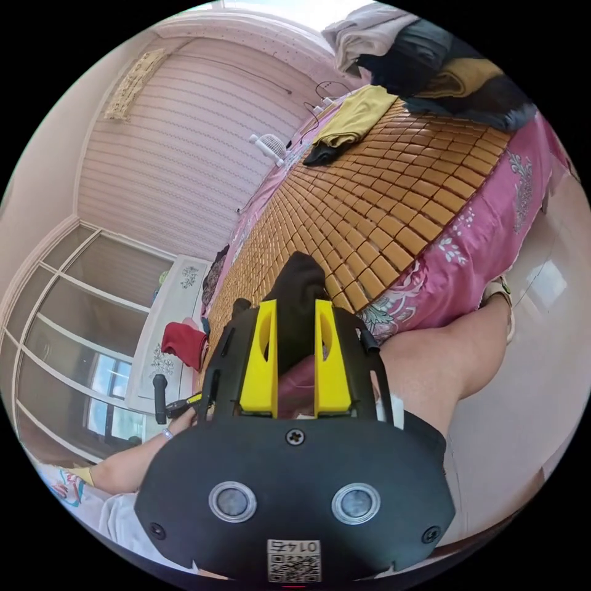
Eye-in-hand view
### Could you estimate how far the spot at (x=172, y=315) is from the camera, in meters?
1.609 m.

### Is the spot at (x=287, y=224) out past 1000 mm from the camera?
No.

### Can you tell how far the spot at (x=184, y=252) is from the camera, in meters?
2.273 m.

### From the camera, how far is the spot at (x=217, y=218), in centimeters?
205.2 cm.

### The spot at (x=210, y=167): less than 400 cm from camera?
Yes.

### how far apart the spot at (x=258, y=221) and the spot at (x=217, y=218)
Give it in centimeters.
152.0 cm.

